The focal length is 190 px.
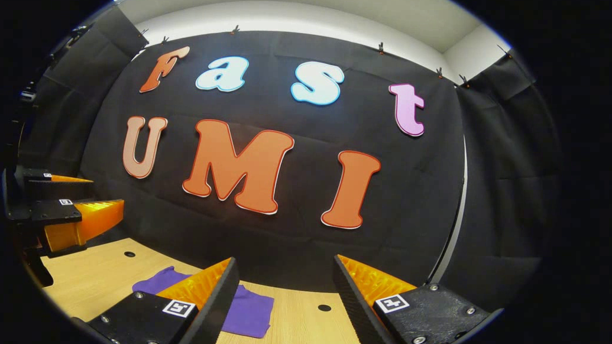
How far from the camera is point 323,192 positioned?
255 mm

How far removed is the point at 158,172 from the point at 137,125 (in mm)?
123

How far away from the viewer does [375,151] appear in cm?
26.4

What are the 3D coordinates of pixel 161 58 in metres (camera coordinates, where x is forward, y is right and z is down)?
(0.257, -0.307, -0.304)

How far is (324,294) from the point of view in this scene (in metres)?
0.276

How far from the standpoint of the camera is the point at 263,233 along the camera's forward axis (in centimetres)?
25.1

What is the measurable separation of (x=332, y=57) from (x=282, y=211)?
12.25 inches

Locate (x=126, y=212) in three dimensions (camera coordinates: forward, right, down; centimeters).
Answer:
(22.6, -32.7, 8.2)

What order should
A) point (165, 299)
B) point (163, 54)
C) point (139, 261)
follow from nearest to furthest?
point (165, 299)
point (139, 261)
point (163, 54)

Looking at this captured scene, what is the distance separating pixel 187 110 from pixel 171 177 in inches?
4.81

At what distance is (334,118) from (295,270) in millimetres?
271

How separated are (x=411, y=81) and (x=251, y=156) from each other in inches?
13.47

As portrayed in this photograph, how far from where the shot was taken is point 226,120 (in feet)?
0.810

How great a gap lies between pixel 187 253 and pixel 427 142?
0.458m

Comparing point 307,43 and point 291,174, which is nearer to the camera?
point 291,174

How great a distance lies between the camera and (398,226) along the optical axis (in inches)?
10.89

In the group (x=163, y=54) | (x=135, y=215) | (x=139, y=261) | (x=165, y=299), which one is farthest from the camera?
(x=163, y=54)

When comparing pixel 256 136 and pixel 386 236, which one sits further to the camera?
pixel 386 236

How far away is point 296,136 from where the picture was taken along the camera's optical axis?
9.90 inches

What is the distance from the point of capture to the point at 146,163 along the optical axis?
0.226 m

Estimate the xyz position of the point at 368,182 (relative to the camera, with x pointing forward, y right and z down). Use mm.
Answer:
(261, 90, 17)

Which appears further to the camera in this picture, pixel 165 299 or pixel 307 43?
pixel 307 43

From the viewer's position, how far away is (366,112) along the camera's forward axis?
0.269m
